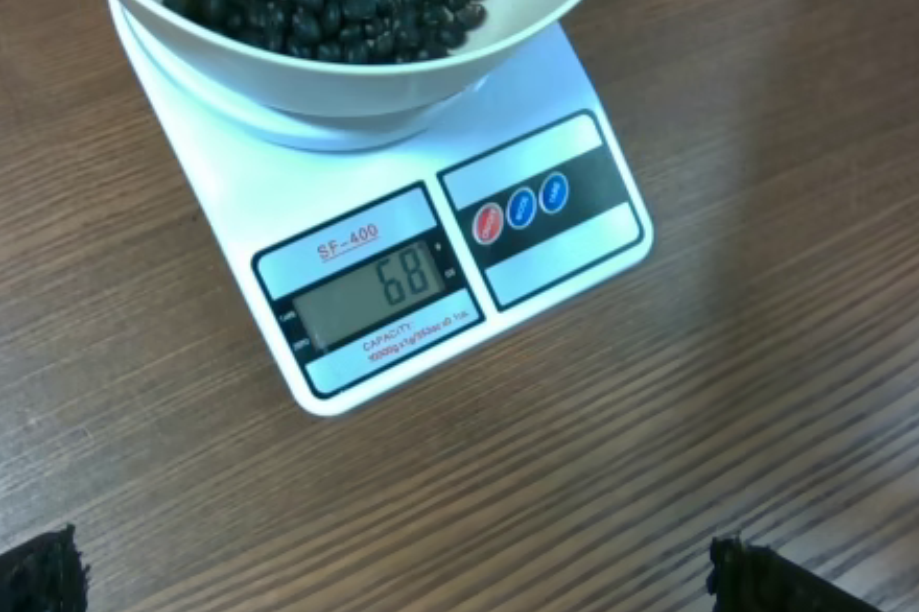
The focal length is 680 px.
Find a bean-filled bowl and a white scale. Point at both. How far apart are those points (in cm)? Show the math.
Bean-filled bowl: pixel (441, 13), depth ≈ 22.7 cm
White scale: pixel (404, 243), depth ≈ 24.2 cm
Offset across the image ≈ 7.6 cm
Depth offset = 24.2 − 22.7 = 1.5 cm
Total distance = √(offset across the image² + depth offset²) = √(7.6² + 1.5²) = 7.7 cm
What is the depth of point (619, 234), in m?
0.260
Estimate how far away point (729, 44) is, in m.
0.299
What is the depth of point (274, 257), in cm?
23.2
